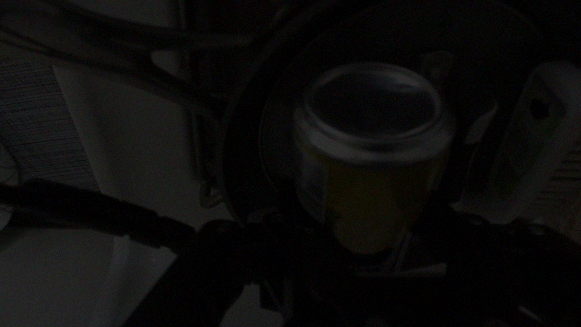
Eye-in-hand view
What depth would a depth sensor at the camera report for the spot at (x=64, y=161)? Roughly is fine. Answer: approximately 48 centimetres
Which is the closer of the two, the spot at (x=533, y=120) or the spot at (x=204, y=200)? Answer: the spot at (x=533, y=120)
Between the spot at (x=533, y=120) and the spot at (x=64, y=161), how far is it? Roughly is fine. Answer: approximately 54 centimetres
